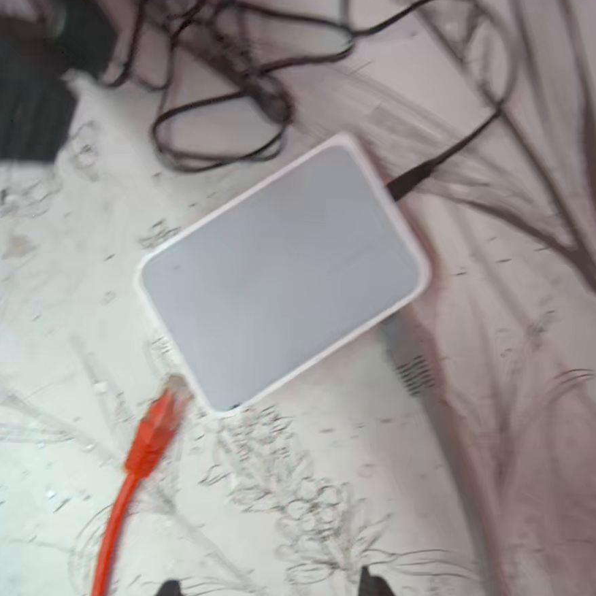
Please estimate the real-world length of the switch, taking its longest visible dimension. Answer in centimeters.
approx. 10.5 centimetres
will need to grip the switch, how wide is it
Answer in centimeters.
approx. 7.0 centimetres
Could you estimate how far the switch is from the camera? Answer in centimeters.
approx. 18.3 centimetres
